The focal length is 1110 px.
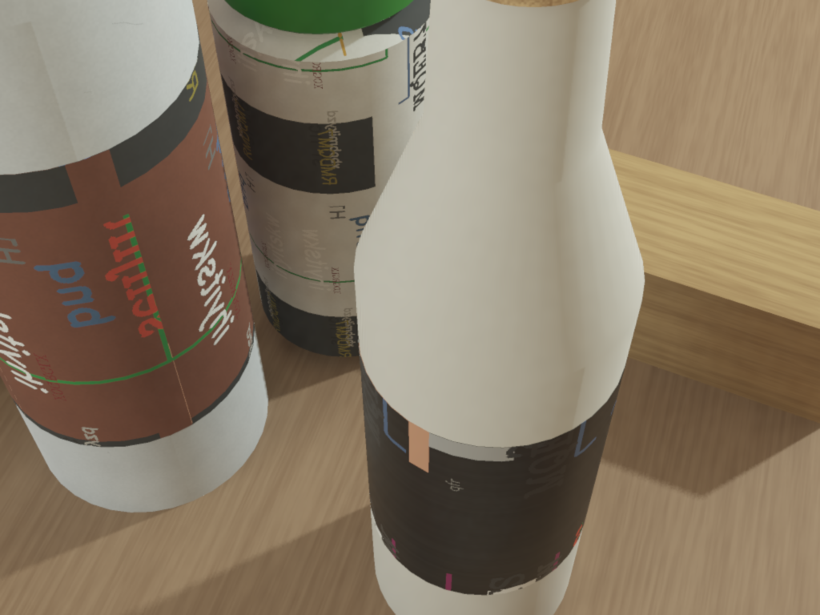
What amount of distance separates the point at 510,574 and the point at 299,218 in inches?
4.66

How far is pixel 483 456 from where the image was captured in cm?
23.3

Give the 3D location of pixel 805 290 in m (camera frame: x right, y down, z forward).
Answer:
(0.123, -0.005, 0.344)

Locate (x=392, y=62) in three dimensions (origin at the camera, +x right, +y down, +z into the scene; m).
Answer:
(-0.004, -0.063, 0.285)

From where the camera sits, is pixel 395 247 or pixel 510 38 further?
pixel 395 247

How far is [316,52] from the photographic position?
27.6 cm

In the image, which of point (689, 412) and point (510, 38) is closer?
point (510, 38)

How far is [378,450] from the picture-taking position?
260 millimetres

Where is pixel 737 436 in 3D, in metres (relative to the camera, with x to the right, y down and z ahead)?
(0.108, 0.042, 0.364)

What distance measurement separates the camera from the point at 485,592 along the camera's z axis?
11.31 inches

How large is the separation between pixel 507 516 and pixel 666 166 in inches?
6.62

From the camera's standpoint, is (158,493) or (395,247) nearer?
(395,247)

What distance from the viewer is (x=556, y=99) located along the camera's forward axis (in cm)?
17.6

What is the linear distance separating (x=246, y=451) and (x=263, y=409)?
0.049 ft

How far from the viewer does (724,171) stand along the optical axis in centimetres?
43.9

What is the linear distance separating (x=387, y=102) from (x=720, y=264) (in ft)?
0.411

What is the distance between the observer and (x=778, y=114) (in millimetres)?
459

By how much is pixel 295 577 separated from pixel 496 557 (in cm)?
8.7

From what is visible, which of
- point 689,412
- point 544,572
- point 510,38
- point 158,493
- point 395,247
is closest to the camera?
point 510,38

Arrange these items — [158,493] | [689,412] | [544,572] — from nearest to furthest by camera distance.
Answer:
[544,572], [158,493], [689,412]

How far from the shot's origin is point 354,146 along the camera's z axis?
30.1 cm

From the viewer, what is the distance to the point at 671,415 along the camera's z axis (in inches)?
14.55

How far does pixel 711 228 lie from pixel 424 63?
0.394ft
